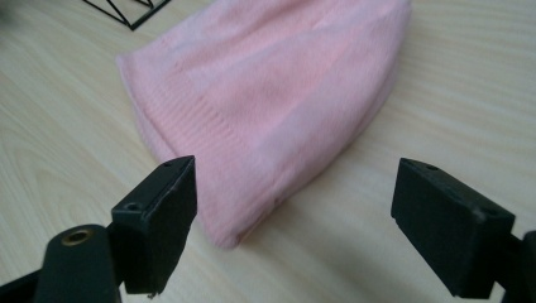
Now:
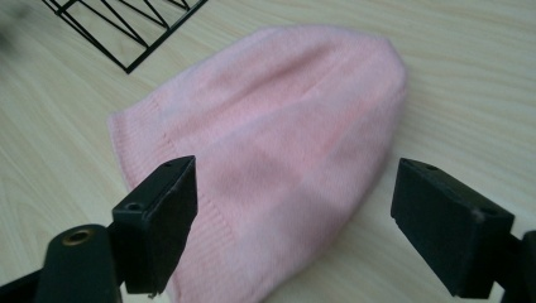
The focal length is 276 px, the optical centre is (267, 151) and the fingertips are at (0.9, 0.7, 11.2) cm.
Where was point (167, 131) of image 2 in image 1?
[179, 61]
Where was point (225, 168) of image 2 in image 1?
[239, 87]
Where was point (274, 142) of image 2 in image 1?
[288, 62]
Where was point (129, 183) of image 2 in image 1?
[140, 109]
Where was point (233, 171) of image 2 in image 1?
[247, 88]
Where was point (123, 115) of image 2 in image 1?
[131, 56]
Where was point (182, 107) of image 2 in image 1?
[194, 41]
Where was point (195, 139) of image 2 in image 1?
[206, 68]
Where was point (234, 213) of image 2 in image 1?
[248, 132]
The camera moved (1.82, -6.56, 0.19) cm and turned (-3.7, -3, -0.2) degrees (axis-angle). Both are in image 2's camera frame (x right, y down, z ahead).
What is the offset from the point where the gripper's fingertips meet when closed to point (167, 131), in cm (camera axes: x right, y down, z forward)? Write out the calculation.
Match in image 1: (179, 61)
Lens distortion: small
Corrected for the turn = (179, 61) rotated by (3.7, 3, 0.2) degrees = (193, 42)
Shift in y = 42 - 131 = -89 px
Pixels from centre = 42 - 151 = -109 px
Depth = (focal length × move down - pixels from centre × move ahead) / shift = (276 × (-6.56) - (-109) × 0.19) / (-89) = (-1810.56 - (-20.71)) / (-89) = -1789.85 / (-89) = 20.1 cm
Right of the camera = (x - centre x) × depth / focal length = (167 - 267) × 20.1 / 276 = -7.3 cm
Down from the camera = (y - centre y) × depth / focal length = (131 - 151) × 20.1 / 276 = -1.5 cm
From the fingertips = (right, down, depth) - fingertips = (-7.3, -1.5, 20.1) - (0.9, 0.7, 11.2) = (-8.2, -2.2, 8.9) cm
If I closed now, would that point be between the fingertips? no
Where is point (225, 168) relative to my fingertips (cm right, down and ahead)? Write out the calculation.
Match in image 1: (239, 87)
Lens distortion: small
Corrected for the turn = (239, 87) rotated by (3.7, 3, 0.2) degrees = (253, 68)
Shift in y = 68 - 168 = -100 px
Pixels from centre = 68 - 151 = -83 px
Depth = (focal length × move down - pixels from centre × move ahead) / shift = (276 × (-6.56) - (-83) × 0.19) / (-100) = (-1810.56 - (-15.77)) / (-100) = -1794.79 / (-100) = 17.9 cm
Right of the camera = (x - centre x) × depth / focal length = (225 - 267) × 17.9 / 276 = -2.7 cm
Down from the camera = (y - centre y) × depth / focal length = (168 - 151) × 17.9 / 276 = 1.1 cm
From the fingertips = (right, down, depth) - fingertips = (-2.7, 1.1, 17.9) - (0.9, 0.7, 11.2) = (-3.6, 0.4, 6.7) cm
If I closed now, would that point be between the fingertips? no
